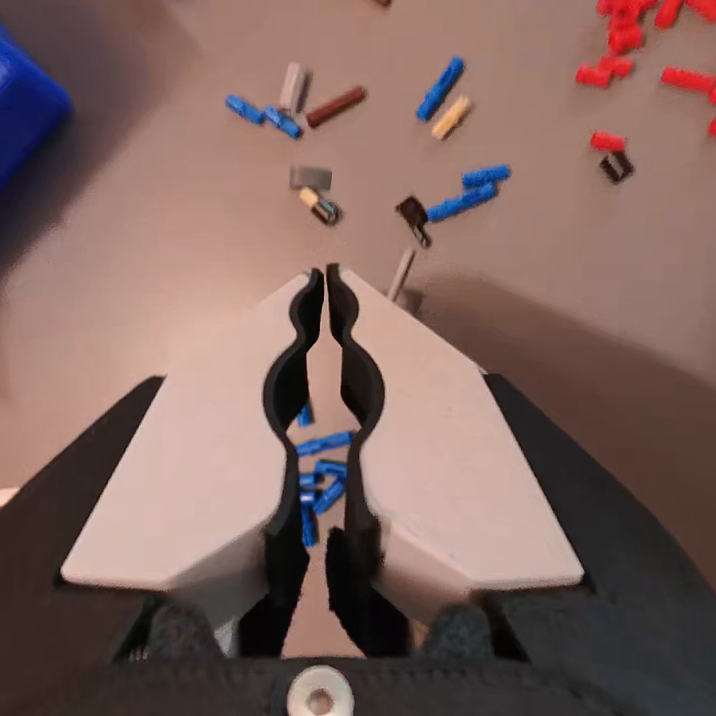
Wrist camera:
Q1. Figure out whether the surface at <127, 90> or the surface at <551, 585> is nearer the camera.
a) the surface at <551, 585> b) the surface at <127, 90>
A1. a) the surface at <551, 585>

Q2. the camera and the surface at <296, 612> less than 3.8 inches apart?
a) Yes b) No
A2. b) No

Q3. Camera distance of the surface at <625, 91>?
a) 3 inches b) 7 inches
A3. b) 7 inches

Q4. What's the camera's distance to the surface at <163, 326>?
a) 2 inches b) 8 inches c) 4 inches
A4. b) 8 inches

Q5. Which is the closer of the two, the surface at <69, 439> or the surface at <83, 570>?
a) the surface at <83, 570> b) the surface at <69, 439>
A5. a) the surface at <83, 570>

